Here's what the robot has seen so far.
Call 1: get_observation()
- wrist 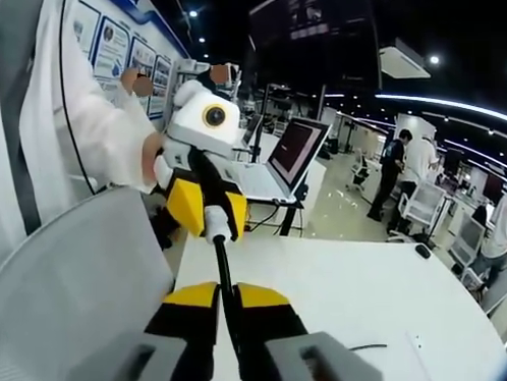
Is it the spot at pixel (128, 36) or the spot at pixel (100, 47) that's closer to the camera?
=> Pretty sure it's the spot at pixel (100, 47).
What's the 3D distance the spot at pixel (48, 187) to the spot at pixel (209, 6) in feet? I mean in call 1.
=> 12.1 ft or so.
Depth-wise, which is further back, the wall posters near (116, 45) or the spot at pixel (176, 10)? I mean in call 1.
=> Farther: the spot at pixel (176, 10)
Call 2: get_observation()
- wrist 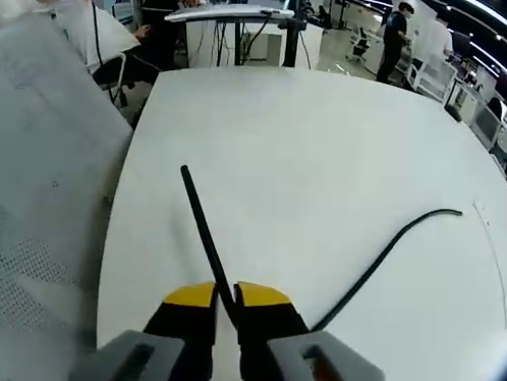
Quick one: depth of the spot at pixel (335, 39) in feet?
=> Estimated at 12.4 ft.
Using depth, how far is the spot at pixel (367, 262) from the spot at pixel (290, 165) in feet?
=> Estimated: 0.4 ft.
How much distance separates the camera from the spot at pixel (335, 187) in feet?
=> It's roughly 0.7 ft from the lens.
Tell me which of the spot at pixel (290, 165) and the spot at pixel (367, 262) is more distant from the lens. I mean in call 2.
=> The spot at pixel (290, 165), by depth.
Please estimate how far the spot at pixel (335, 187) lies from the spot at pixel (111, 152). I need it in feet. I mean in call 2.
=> Best guess: 0.9 ft.
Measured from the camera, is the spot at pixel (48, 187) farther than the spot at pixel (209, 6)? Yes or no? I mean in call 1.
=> no
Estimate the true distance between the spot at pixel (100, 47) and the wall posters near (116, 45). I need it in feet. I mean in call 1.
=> Close to 1.0 ft.
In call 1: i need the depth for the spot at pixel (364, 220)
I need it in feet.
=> It's roughly 10.0 ft from the lens.
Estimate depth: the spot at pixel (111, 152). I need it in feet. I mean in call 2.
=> Maybe 0.7 ft.
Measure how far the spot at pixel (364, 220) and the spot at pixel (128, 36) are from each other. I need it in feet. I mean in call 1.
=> About 13.2 ft apart.
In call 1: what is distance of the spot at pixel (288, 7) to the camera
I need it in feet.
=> I'd say 1.6 ft.
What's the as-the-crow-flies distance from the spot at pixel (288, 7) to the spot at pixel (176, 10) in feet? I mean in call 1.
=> About 10.4 ft, straight-line.
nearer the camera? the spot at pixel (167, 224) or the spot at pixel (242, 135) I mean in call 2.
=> That would be the spot at pixel (167, 224).
